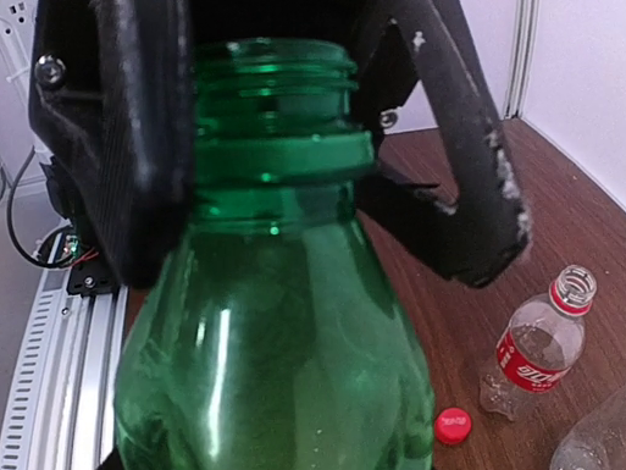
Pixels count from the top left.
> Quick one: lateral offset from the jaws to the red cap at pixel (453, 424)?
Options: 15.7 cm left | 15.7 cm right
15.7 cm right
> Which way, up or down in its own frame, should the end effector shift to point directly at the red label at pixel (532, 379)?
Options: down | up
down
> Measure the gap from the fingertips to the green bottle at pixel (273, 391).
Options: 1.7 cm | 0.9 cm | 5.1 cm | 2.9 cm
5.1 cm
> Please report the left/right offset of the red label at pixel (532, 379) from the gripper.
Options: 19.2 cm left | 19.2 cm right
19.2 cm right
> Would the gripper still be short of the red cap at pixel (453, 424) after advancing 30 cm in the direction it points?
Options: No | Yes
No
